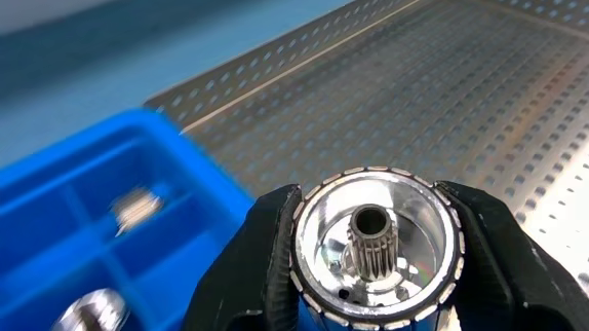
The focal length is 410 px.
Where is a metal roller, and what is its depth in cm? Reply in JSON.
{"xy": [380, 246], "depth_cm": 7.8}
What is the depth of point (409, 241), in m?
0.089
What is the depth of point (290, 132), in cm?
32.1
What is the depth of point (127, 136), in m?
0.258
